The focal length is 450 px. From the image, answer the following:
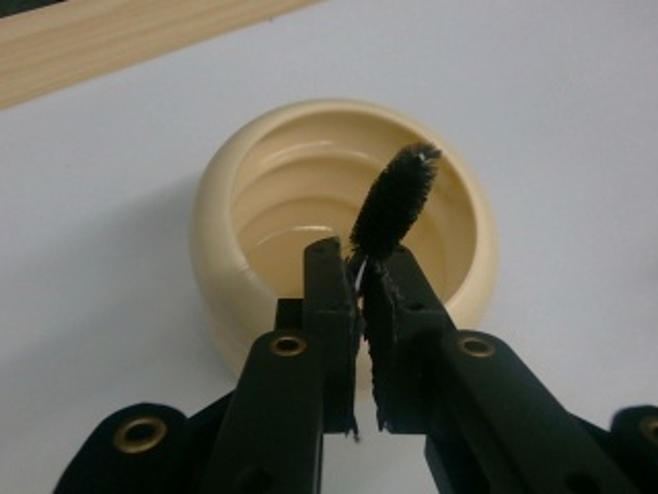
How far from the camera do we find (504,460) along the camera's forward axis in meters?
0.053

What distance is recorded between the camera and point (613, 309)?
26.0 cm

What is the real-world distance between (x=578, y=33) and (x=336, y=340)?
39.4 cm

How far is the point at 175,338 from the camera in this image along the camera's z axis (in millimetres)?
209

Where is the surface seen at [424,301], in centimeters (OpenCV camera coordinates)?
(1.8, 1.0, 8.6)

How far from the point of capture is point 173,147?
0.820 feet

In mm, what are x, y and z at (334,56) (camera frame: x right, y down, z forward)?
(3, -130, 305)

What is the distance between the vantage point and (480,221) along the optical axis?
0.143 metres

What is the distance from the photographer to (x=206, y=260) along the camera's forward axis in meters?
0.128

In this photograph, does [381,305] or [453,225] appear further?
[453,225]

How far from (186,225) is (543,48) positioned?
0.996ft

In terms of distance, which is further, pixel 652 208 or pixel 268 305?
pixel 652 208

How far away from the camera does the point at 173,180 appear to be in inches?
9.52

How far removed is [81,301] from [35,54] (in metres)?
0.185

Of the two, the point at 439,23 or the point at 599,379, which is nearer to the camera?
the point at 599,379

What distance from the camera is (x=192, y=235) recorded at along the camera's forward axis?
5.25 inches

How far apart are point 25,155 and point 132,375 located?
5.24 inches
